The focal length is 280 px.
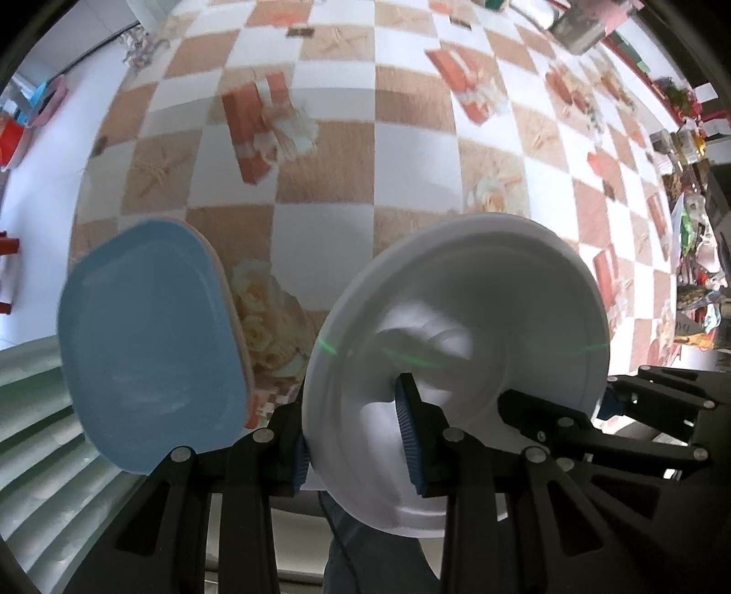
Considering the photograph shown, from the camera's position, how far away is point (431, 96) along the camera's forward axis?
0.497ft

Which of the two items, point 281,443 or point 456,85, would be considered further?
point 456,85

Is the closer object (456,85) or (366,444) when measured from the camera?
(366,444)

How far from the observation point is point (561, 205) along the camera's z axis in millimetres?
169

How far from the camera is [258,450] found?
0.07 meters

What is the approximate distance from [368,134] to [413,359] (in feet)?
0.44

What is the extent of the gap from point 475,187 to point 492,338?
10.0 centimetres

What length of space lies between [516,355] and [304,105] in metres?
0.19

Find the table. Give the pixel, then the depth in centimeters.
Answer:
[411, 136], 15.2 centimeters

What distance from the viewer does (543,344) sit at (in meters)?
0.11

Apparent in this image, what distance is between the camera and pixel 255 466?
0.06m

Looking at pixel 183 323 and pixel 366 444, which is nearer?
pixel 366 444

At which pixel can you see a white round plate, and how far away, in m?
(462, 328), 0.123 m

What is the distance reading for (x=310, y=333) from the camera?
15.2 centimetres

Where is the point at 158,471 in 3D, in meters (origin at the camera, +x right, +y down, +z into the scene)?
(-0.057, 0.046, 0.055)

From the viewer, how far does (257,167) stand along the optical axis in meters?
0.14

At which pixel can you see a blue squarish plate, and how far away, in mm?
(151, 338), 135 mm

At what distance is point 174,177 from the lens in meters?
0.13

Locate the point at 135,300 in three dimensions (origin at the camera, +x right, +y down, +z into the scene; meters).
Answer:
(-0.137, -0.006, 0.131)
